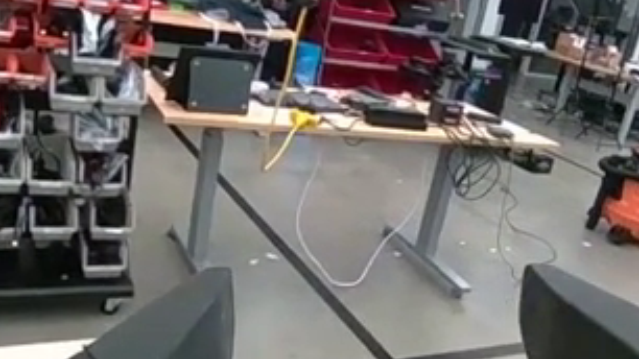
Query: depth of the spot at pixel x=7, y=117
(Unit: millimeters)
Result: 2176 mm
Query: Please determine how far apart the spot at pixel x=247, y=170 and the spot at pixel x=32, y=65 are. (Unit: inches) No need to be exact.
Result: 87 in
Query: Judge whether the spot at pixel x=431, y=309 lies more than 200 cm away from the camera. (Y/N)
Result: Y
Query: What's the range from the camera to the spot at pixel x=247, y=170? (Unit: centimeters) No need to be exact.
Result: 432 cm
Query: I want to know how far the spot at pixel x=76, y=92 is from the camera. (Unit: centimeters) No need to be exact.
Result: 220 cm
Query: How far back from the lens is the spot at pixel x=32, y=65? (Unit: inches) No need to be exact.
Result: 86 in
